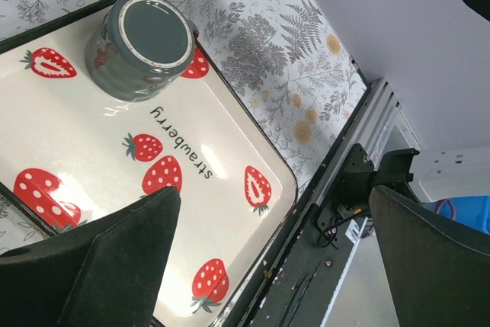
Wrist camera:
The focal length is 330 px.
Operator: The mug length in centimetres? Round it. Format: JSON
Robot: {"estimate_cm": 11}
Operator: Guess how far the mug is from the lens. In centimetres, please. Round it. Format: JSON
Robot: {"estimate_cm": 30}
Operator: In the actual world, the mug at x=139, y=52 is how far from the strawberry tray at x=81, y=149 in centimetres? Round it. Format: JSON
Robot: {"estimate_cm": 12}
